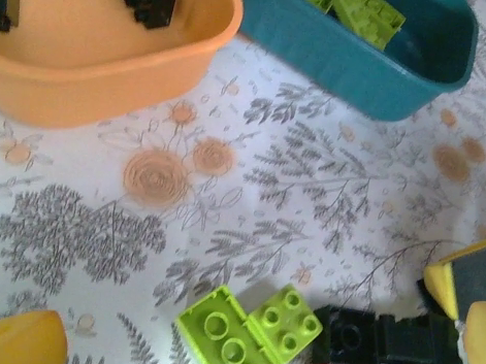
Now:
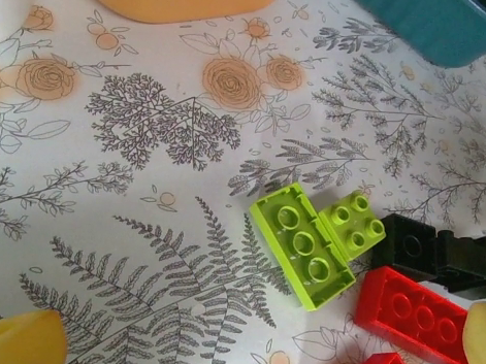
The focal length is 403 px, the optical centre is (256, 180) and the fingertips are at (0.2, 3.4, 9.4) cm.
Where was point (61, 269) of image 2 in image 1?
out of view
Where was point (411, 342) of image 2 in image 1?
out of view
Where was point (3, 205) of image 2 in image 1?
out of view
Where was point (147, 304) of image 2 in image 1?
out of view
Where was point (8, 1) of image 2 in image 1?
out of view
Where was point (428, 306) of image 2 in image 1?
out of view
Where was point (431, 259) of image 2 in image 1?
[372, 348]
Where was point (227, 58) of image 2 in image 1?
[150, 151]
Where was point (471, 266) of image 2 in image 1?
[413, 351]
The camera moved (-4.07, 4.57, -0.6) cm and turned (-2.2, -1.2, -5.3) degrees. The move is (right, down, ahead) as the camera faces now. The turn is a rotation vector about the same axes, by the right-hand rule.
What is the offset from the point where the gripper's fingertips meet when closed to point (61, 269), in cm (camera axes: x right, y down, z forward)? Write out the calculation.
Same point in image 1: out of view, so can't triangulate
Depth ≈ 17.8 cm
Right of the camera = (x - centre x) * depth / focal length = (61 - 256) * 17.8 / 403 = -8.6 cm
Down from the camera = (y - centre y) * depth / focal length = (269 - 180) * 17.8 / 403 = 3.9 cm
Offset = (right, down, depth) - fingertips = (-8.6, 3.9, 17.8) - (0.2, 3.4, 9.4) = (-8.8, 0.5, 8.4) cm
Between the fingers? no
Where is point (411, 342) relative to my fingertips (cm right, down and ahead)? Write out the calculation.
Same point in image 1: out of view, so can't triangulate
Depth ≈ 20.8 cm
Right of the camera ≈ 8.1 cm
Down from the camera ≈ 8.5 cm
Offset = (right, down, depth) - fingertips = (8.1, 8.5, 20.8) - (0.2, 3.4, 9.4) = (7.9, 5.1, 11.4) cm
Between the fingers? no
